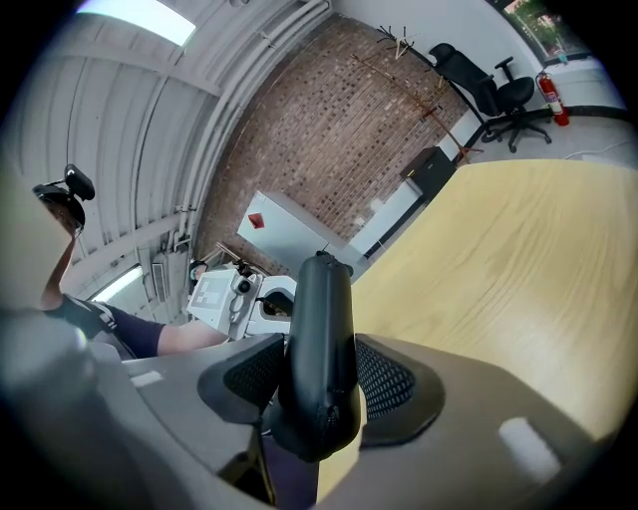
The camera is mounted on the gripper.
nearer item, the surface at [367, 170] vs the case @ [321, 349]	case @ [321, 349]
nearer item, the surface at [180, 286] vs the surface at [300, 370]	surface at [300, 370]
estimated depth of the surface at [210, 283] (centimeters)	19.7
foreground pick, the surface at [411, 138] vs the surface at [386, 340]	surface at [386, 340]
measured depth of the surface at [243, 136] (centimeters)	150.0
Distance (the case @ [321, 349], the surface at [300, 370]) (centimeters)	1.9
